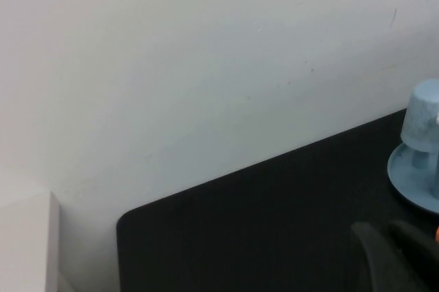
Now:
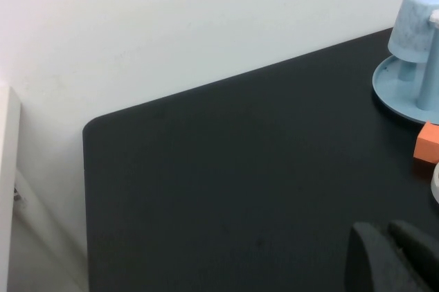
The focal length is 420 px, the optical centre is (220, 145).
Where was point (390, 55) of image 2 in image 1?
[403, 143]
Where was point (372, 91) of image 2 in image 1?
[387, 179]
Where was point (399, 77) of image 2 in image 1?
[413, 164]
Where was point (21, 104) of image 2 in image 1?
[60, 206]
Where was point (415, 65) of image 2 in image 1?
[428, 154]
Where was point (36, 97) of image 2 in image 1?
[74, 200]
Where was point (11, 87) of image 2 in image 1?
[52, 192]
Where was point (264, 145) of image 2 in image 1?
[289, 239]
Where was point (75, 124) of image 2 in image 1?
[108, 221]
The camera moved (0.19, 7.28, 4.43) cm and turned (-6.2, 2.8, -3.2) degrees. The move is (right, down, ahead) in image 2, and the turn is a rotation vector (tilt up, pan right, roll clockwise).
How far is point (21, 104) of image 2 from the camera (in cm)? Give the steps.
In image 1: (60, 206)
Lens distortion: small
Without the rotation = (60, 206) rotated by (6.2, -2.8, 3.2) degrees = (36, 151)
Shift in y = 151 - 104 = 47 px
Pixels from centre = 151 - 145 = 6 px
Depth = (focal length × move down - pixels from centre × move ahead) / shift = (420 × 7.28 - 6 × 4.43) / 47 = (3057.6 - 26.58) / 47 = 3031.02 / 47 = 64.5 cm
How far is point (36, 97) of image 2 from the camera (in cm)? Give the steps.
In image 1: (74, 200)
Lens distortion: small
Without the rotation = (74, 200) rotated by (6.2, -2.8, 3.2) degrees = (50, 146)
Shift in y = 146 - 97 = 49 px
Pixels from centre = 146 - 145 = 1 px
Depth = (focal length × move down - pixels from centre × move ahead) / shift = (420 × 7.28 - 1 × 4.43) / 49 = (3057.6 - 4.43) / 49 = 3053.17 / 49 = 62.3 cm
